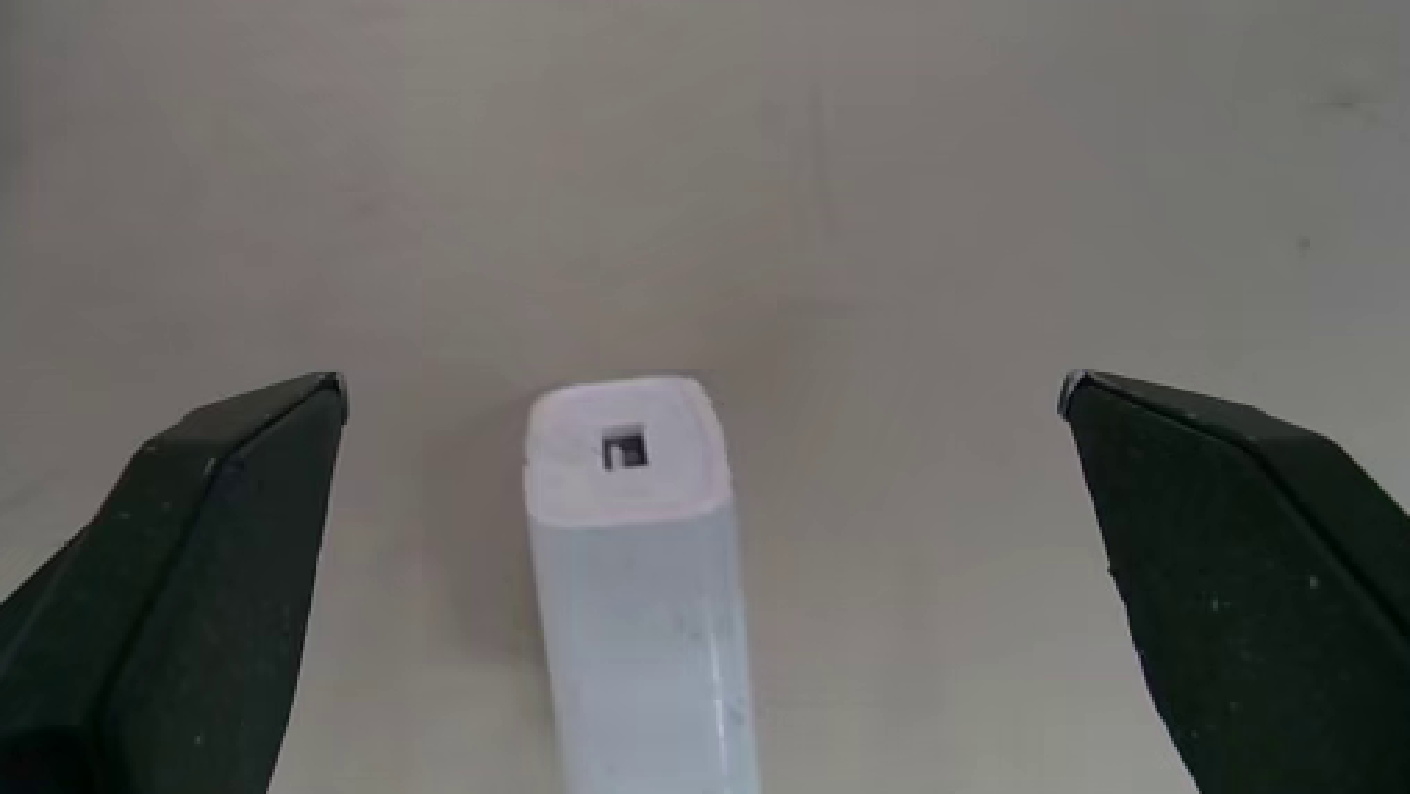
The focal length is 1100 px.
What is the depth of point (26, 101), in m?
0.128
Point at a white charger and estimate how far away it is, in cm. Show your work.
Position in the image: (639, 614)
Endpoints: (541, 637), (745, 616)
Apparent size = √((745 - 541)² + (637 - 616)²) = 205 px
True size ≈ 2.3 cm
Depth = focal length × true size / apparent size = 1100 × 2.3 / 205 = 12.3 cm
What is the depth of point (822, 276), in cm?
13.8
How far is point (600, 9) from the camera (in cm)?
13.0
